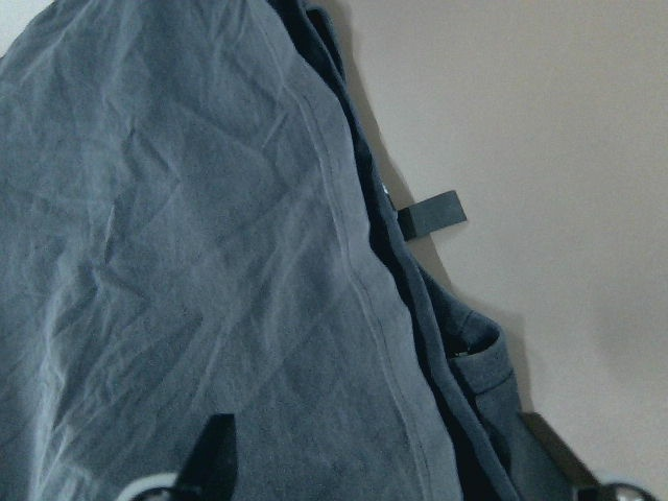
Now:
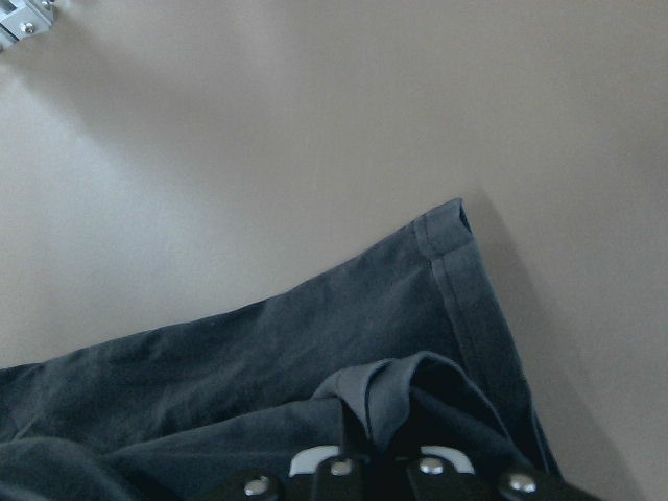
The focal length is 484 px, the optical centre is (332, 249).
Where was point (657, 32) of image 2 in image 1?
out of view
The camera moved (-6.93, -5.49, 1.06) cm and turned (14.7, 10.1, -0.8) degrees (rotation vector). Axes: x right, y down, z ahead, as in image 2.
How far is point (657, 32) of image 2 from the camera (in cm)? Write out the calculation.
Same point in image 1: out of view, so can't triangulate
Estimated depth ≈ 25.4 cm
